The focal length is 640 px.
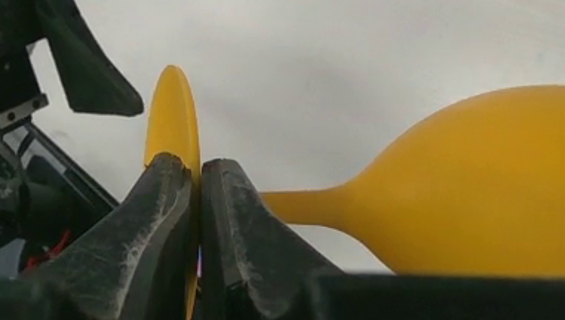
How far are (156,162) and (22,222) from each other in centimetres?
57.6

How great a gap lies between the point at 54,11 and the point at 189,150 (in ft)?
0.94

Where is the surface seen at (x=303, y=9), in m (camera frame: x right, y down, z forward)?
(0.018, -0.140, 0.587)

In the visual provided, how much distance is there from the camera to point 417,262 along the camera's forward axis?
0.18 m

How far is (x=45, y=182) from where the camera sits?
2.377 feet

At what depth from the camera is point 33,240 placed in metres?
0.68

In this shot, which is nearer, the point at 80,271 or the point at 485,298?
the point at 485,298

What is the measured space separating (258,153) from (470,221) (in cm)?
40.9

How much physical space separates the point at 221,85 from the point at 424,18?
8.23 inches

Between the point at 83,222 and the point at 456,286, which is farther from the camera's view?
the point at 83,222

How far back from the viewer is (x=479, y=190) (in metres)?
0.18

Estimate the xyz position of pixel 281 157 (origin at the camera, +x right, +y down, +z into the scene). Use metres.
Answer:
(-0.003, -0.003, 0.567)

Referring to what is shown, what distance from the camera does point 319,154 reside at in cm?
54.4

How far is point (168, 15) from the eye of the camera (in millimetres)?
697

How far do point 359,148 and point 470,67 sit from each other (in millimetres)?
105

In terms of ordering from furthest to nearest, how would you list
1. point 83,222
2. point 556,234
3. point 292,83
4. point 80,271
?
point 83,222
point 292,83
point 556,234
point 80,271

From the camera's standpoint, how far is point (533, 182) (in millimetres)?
179

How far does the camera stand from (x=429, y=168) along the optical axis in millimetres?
184

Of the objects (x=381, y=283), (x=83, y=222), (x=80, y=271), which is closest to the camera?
(x=381, y=283)

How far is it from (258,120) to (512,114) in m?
0.41

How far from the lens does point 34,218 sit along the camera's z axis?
66.1 centimetres

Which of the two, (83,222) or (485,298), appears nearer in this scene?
(485,298)

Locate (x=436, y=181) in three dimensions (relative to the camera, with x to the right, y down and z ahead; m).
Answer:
(0.041, 0.005, 0.182)
